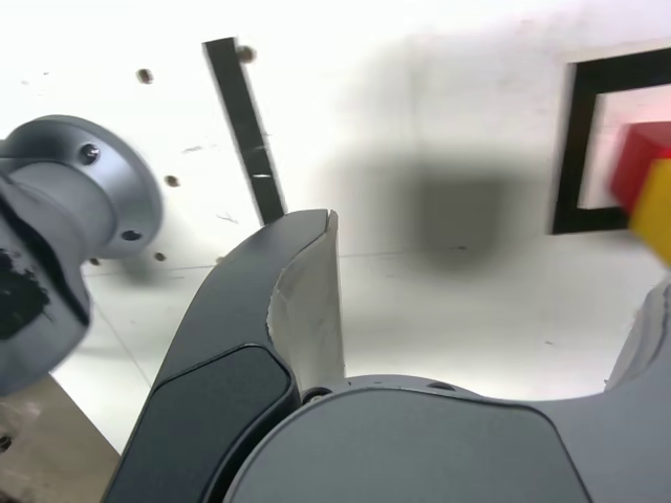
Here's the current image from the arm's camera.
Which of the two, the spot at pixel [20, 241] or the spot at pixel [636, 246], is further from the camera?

the spot at pixel [636, 246]

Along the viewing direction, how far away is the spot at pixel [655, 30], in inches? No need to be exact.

8 inches

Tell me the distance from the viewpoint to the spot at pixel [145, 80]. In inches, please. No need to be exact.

9 inches

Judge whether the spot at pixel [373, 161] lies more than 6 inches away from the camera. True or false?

true

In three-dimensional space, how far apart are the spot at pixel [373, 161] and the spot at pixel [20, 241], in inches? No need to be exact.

8 inches

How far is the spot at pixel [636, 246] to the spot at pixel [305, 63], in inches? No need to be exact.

9 inches

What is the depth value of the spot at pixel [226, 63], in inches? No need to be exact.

9 inches

